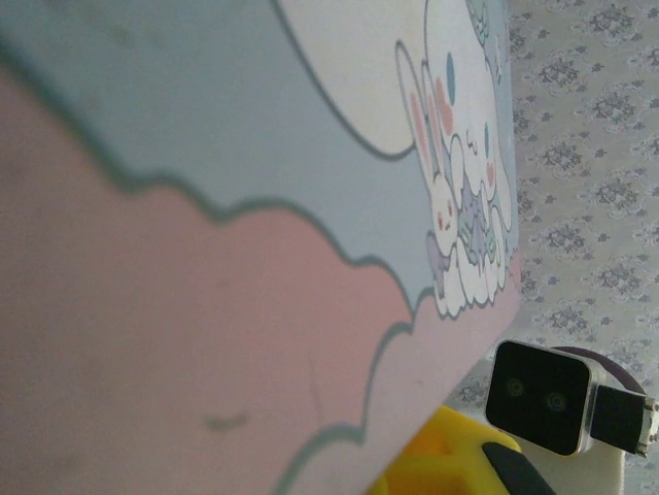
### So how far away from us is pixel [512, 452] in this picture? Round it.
approximately 6 cm

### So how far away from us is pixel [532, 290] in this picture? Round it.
approximately 58 cm

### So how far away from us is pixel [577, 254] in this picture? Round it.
approximately 56 cm

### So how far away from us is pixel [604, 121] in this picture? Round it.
approximately 55 cm

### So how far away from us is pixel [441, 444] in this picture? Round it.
approximately 6 cm

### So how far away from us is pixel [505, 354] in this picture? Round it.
approximately 19 cm

